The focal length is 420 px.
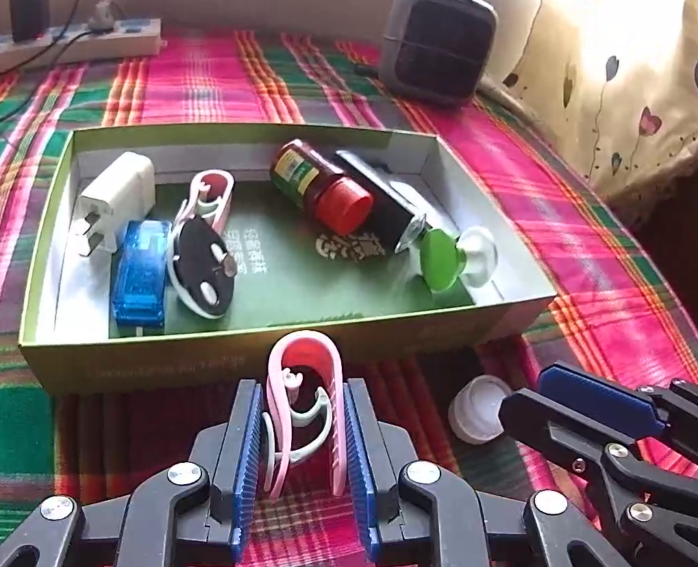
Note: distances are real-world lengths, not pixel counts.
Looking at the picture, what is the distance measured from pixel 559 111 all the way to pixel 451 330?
0.567 meters

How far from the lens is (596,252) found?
32.7cm

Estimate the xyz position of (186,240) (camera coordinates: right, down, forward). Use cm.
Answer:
(-6.5, -1.7, 15.9)

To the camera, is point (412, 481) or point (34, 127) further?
point (34, 127)

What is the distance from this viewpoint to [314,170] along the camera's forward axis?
0.221 meters

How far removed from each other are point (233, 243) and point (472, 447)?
15.3 cm

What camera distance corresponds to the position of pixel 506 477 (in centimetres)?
16.7

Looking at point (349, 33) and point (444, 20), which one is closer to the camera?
point (444, 20)

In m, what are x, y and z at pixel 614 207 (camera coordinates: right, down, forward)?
(0.446, -0.123, 0.596)

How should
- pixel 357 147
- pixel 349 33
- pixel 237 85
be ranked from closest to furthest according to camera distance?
1. pixel 357 147
2. pixel 237 85
3. pixel 349 33

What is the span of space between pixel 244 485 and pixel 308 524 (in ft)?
0.244

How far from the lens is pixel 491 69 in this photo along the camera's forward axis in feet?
2.027

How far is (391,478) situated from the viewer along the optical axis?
3.06 inches

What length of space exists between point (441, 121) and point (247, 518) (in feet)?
1.358

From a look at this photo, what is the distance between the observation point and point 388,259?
23.5cm

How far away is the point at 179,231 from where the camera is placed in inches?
6.20

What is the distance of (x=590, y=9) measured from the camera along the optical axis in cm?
47.7

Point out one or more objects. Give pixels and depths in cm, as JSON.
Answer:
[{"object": "pink clip", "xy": [305, 406], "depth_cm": 12.7}, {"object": "green box", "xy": [229, 358], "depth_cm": 14.4}]
